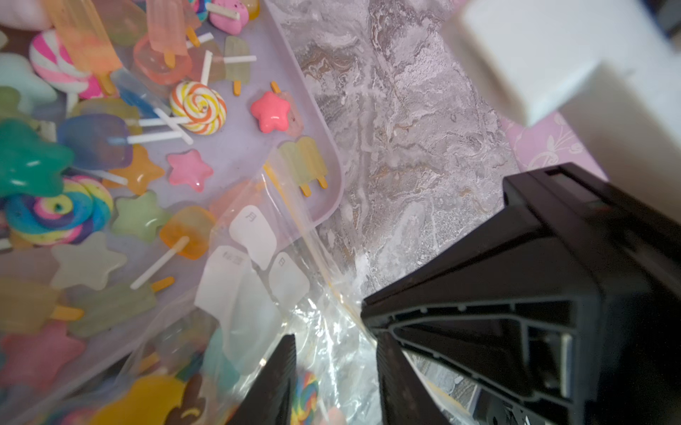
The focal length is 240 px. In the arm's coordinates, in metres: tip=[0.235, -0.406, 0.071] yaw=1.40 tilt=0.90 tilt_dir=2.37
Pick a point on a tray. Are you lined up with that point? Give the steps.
Tray: pixel (235, 149)
Spot straight below the gripper: (283, 321)
Gap right in the picture ≈ -0.034 m
Gap up in the picture ≈ 0.092 m
Picture right, in the arm's axes = (cos(yaw), sin(yaw)) = (cos(1.40), sin(1.40)) = (0.170, 0.985)
Picture up, in the arm's axes = (-sin(yaw), cos(yaw)) = (-0.985, 0.170)
Move = gap right × picture right + gap up × picture up = -0.034 × (0.170, 0.985) + 0.092 × (-0.985, 0.170) = (-0.096, -0.018) m
Goal = tip + move = (0.235, -0.406) + (-0.096, -0.018) = (0.139, -0.424) m
Length of the move = √((-0.096)² + (-0.018)²) = 0.098 m
Lined up (within 0.02 m)? 0.098 ≥ 0.02, so no
